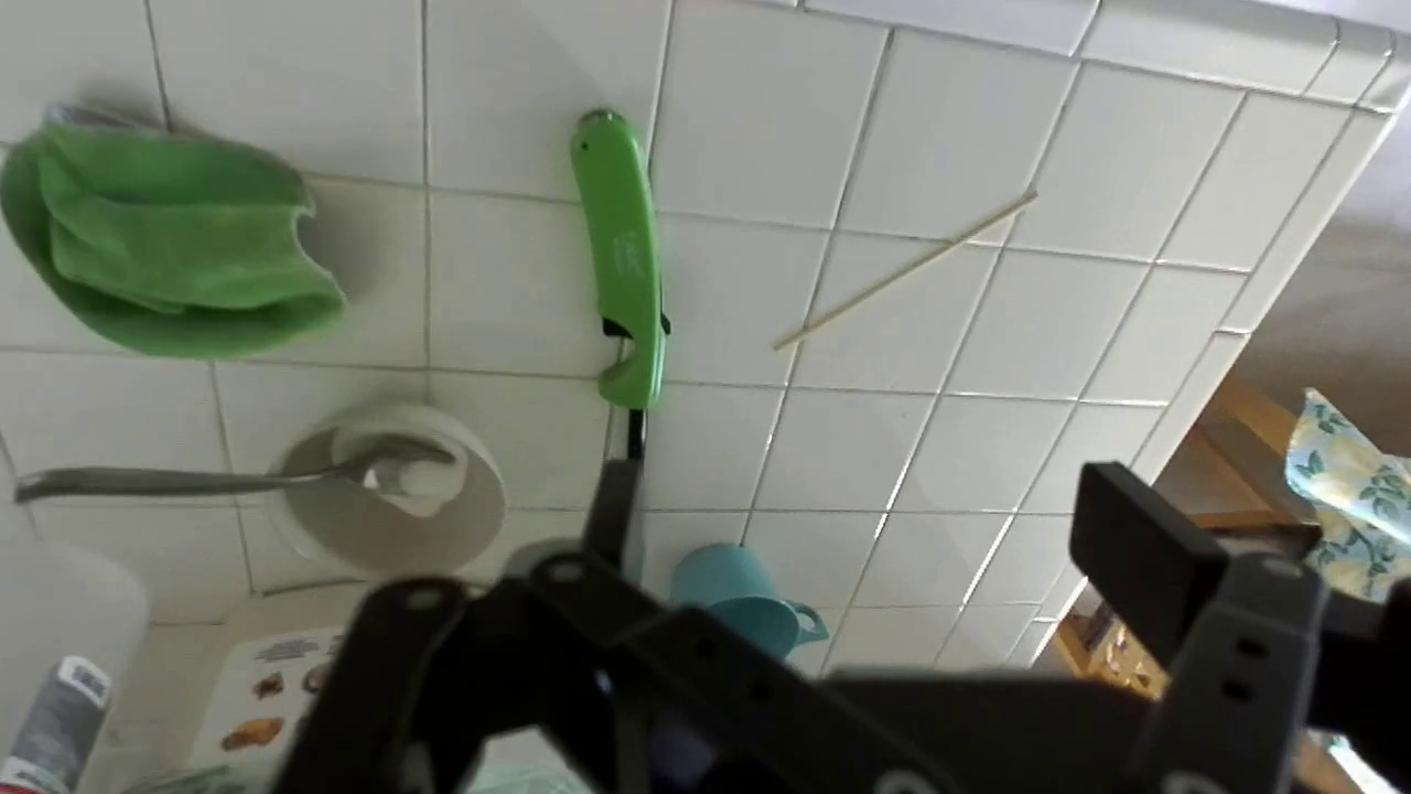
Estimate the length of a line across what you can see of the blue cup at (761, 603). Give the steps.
Real size: about 11.8 cm
Edge pixels: (682, 560), (826, 638)
Size in the image = sqrt((826 - 682)^2 + (638 - 560)^2) = 164 px
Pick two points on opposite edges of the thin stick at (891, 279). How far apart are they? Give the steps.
Real size: about 17.9 cm
Edge pixels: (775, 349), (1036, 194)
Size in the image = sqrt((1036 - 775)^2 + (349 - 194)^2) = 304 px
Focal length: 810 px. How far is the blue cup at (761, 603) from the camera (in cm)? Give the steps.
Distance = focal length * real size / size in the image = 810 * 11.8 / 164 = 58.3 cm
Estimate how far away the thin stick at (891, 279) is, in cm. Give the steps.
Distance = focal length * real size / size in the image = 810 * 17.9 / 304 = 47.7 cm
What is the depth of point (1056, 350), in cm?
55.5
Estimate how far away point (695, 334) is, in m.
0.49
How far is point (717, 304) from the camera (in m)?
0.48
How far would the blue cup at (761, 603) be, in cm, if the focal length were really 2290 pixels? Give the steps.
Distance = focal length * real size / size in the image = 2290 * 11.8 / 164 = 164.8 cm
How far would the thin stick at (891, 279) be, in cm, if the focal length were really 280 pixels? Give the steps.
Distance = focal length * real size / size in the image = 280 * 17.9 / 304 = 16.5 cm
